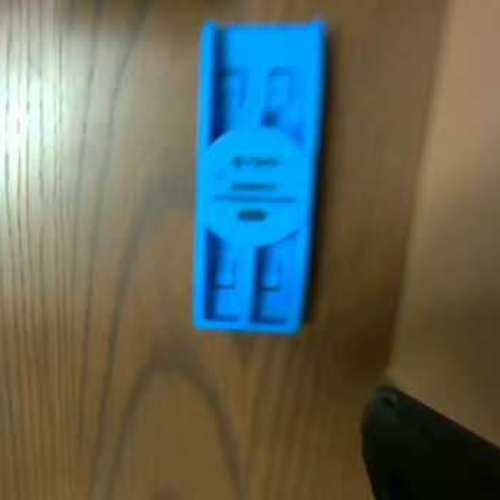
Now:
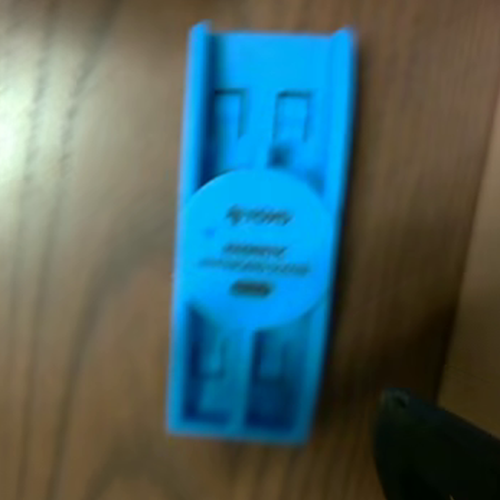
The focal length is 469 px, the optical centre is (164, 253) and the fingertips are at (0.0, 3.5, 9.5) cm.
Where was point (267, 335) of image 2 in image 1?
[265, 249]
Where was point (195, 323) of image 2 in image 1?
[212, 242]
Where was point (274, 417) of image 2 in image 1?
[273, 313]
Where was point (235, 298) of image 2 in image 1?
[240, 223]
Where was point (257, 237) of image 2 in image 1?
[255, 177]
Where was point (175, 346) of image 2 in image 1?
[197, 260]
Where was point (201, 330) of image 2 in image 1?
[216, 248]
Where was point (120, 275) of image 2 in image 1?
[155, 214]
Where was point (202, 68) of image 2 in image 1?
[211, 54]
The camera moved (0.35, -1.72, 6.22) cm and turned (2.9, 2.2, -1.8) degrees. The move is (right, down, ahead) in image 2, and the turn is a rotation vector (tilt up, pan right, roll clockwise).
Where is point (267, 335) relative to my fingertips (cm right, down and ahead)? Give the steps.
In image 1: (265, 249)
Lens distortion: small
With the camera's turn undone = (265, 249) rotated by (-2.9, -2.2, 1.8) degrees = (246, 276)
Shift in y = 276 - 335 = -59 px
Pixels from centre = 276 - 253 = 23 px
Depth = (focal length * move down - pixels from centre * move ahead) / shift = (469 * (-1.72) - 23 * 6.22) / (-59) = (-806.68 - 143.06) / (-59) = -949.74 / (-59) = 16.1 cm
Right of the camera = (x - centre x) * depth / focal length = (267 - 164) * 16.1 / 469 = 3.5 cm
Down from the camera = (y - centre y) * depth / focal length = (335 - 253) * 16.1 / 469 = 2.8 cm
From the fingertips = (right, down, depth) - fingertips = (3.5, 2.8, 16.1) - (0.0, 3.5, 9.5) = (3.5, -0.7, 6.6) cm
Between the fingers? no
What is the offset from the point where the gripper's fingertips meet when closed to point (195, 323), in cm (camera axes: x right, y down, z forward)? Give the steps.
In image 1: (212, 242)
Lens distortion: small
With the camera's turn undone = (212, 242) rotated by (-2.9, -2.2, 1.8) degrees = (194, 267)
Shift in y = 267 - 323 = -56 px
Pixels from centre = 267 - 253 = 14 px
Depth = (focal length * move down - pixels from centre * move ahead) / shift = (469 * (-1.72) - 14 * 6.22) / (-56) = (-806.68 - 87.08) / (-56) = -893.76 / (-56) = 16.0 cm
Right of the camera = (x - centre x) * depth / focal length = (195 - 164) * 16.0 / 469 = 1.1 cm
Down from the camera = (y - centre y) * depth / focal length = (323 - 253) * 16.0 / 469 = 2.4 cm
From the fingertips = (right, down, depth) - fingertips = (1.1, 2.4, 16.0) - (0.0, 3.5, 9.5) = (1.1, -1.1, 6.5) cm
Between the fingers? no
